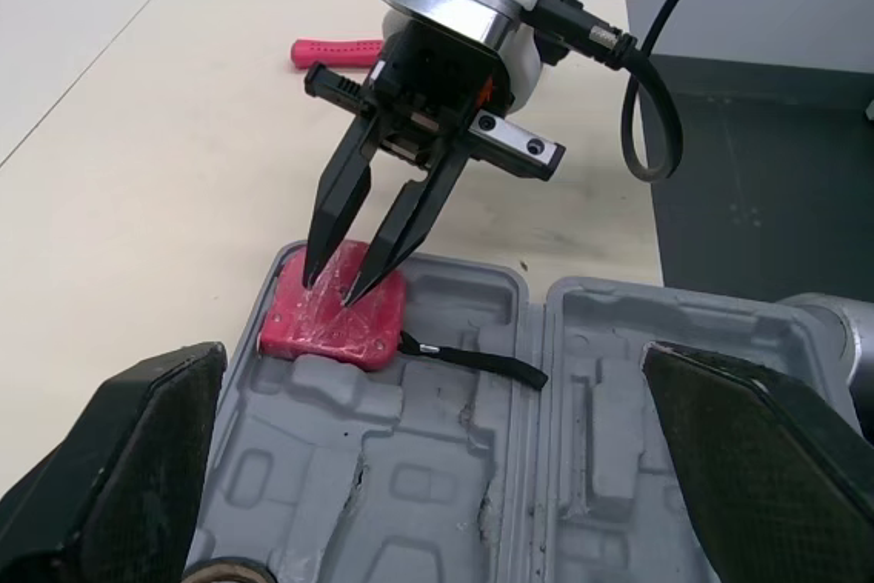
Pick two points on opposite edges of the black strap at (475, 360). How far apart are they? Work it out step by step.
Actual size ≈ 6.4 cm
Edges: (400, 340), (547, 379)
Size in the image = √((547 - 400)² + (379 - 340)²) = 152 px
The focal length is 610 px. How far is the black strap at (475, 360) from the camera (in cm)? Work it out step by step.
Distance from the camera = focal length · actual size / size in the image = 610 · 6.4 / 152 = 25.7 cm
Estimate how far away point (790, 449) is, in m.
0.07
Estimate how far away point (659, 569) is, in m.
0.21
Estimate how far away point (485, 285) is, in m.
0.28
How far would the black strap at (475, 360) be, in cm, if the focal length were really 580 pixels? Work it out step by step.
Distance from the camera = focal length · actual size / size in the image = 580 · 6.4 / 152 = 24.4 cm
